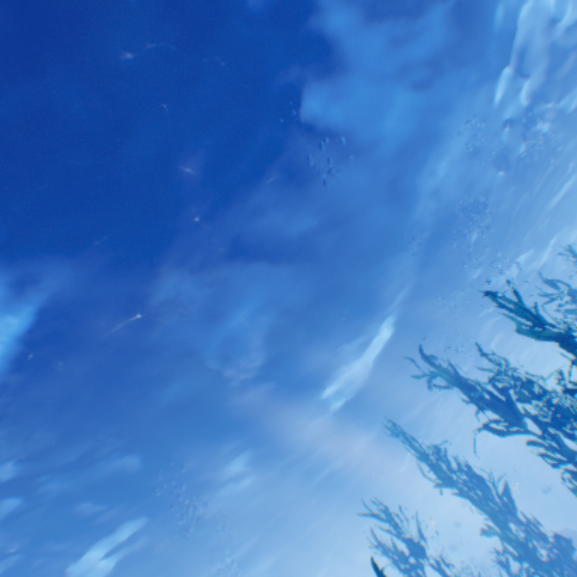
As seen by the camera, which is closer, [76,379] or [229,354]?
[76,379]

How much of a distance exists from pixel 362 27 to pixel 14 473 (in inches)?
464

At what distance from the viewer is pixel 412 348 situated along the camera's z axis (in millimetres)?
19579

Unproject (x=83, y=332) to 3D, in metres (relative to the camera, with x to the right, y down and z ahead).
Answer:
(-3.94, 0.85, 9.08)

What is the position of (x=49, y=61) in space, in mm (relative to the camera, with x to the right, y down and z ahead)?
(-3141, -3025, 6225)

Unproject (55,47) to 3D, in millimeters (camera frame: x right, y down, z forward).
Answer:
(-3043, -3187, 6169)

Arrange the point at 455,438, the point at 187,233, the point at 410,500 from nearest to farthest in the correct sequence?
the point at 187,233 < the point at 455,438 < the point at 410,500

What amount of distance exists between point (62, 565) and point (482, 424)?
41.0 ft

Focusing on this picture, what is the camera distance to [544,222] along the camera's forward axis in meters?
20.2

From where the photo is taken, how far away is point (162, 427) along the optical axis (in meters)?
12.3

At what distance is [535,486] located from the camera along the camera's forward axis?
122ft

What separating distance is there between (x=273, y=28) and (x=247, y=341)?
7.54 m

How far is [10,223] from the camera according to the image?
23.5 feet

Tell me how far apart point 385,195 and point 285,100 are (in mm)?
4545

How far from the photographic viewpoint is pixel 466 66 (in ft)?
35.9

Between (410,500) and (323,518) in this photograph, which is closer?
(323,518)

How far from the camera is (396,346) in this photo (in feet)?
60.4

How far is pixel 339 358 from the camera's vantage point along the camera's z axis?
1602 centimetres

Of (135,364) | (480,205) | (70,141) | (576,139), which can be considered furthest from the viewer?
(576,139)

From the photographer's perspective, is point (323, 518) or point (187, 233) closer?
point (187, 233)

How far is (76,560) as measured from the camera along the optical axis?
13.7 meters

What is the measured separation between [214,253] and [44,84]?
14.3 ft

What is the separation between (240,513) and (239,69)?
17.2 metres
